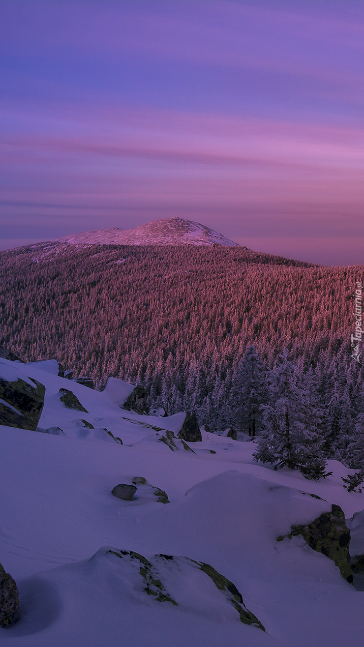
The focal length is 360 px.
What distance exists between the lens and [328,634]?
5.65m

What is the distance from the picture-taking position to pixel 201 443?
2561 cm

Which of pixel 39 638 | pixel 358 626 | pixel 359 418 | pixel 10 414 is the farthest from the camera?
pixel 359 418

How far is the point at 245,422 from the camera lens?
37.6m

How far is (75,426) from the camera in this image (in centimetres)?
1631

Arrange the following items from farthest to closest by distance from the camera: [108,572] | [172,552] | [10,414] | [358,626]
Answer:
[10,414], [172,552], [358,626], [108,572]

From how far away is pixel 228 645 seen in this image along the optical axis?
4.15 meters

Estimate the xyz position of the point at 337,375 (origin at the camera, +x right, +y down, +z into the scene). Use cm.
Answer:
(2449, 819, 5706)

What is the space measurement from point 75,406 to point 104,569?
1712 cm

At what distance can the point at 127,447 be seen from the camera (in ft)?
49.9

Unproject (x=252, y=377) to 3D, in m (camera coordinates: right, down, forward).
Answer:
(6.78, 5.21, 34.94)

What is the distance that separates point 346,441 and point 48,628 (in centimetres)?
4218

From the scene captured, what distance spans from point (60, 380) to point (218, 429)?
122 feet

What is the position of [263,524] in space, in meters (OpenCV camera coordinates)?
(1.88, 4.66, 8.43)

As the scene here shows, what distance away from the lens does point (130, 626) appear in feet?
12.7

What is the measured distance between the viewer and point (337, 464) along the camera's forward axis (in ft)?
82.8

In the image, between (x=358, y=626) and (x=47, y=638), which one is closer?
(x=47, y=638)

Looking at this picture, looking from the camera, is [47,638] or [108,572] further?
[108,572]

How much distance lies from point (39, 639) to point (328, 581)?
20.4 feet

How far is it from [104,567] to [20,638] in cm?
127

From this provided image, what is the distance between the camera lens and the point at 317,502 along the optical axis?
852 centimetres

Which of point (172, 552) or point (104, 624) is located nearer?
point (104, 624)

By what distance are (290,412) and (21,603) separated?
55.3 feet
